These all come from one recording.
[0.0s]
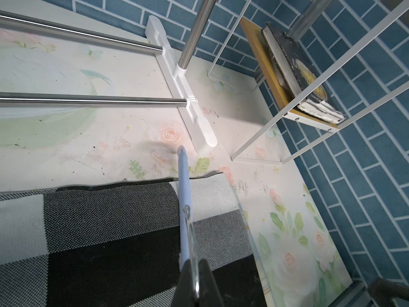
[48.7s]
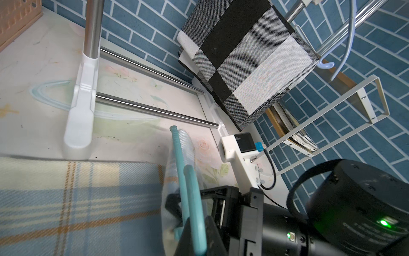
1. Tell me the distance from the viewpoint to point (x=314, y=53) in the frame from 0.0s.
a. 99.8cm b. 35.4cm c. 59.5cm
c.
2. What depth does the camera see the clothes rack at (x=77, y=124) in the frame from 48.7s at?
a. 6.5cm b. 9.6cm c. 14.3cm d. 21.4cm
d.
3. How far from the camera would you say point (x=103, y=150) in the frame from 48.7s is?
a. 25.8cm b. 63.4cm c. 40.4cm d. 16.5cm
a.
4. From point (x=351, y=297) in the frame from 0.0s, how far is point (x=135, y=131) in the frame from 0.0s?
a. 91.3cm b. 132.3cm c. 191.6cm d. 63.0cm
d.
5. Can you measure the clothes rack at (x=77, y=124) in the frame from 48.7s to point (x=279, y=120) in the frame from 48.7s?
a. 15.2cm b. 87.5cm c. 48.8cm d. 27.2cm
c.
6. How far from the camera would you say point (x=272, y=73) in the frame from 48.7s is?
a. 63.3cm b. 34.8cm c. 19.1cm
b.
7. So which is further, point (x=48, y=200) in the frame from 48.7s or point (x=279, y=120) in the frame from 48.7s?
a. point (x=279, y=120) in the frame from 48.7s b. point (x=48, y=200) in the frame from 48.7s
a.
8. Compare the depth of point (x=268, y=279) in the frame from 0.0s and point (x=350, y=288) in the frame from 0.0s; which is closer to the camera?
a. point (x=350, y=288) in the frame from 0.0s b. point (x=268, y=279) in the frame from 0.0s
b.
